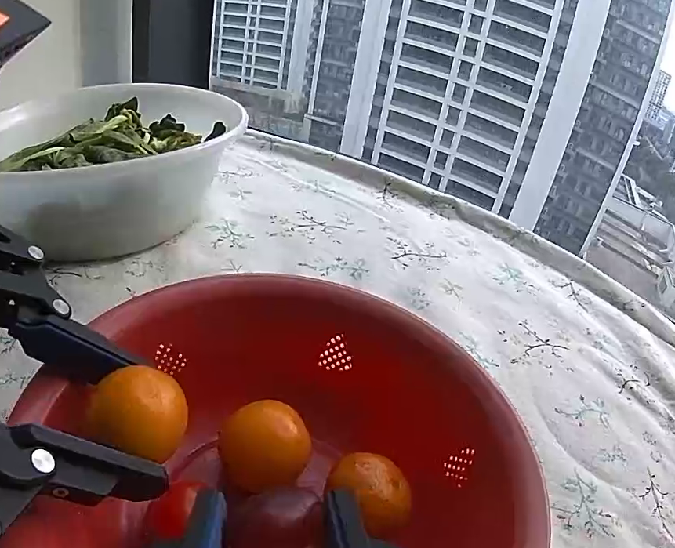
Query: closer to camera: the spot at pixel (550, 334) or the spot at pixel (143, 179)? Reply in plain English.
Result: Depth-wise, of the spot at pixel (550, 334) and the spot at pixel (143, 179), the nearer is the spot at pixel (143, 179).
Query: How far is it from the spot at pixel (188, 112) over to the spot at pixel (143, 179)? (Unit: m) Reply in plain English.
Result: Between the spot at pixel (188, 112) and the spot at pixel (143, 179), the distance is 0.166 m.
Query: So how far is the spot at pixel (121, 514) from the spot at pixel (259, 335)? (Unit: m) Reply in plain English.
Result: From the spot at pixel (121, 514) to the spot at pixel (259, 335) it is 0.104 m.
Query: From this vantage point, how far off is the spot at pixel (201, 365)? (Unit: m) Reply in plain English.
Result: The camera's distance to the spot at pixel (201, 365) comes out to 0.214 m.
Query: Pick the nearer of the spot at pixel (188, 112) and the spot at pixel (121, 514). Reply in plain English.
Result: In the comparison between the spot at pixel (188, 112) and the spot at pixel (121, 514), the closer to the camera is the spot at pixel (121, 514).
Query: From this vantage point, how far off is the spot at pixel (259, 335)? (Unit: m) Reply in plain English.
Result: From where the picture was taken, the spot at pixel (259, 335) is about 0.225 m away.
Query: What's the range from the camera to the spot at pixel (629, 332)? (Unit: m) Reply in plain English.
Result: The z-distance from the camera to the spot at pixel (629, 332) is 0.379 m.
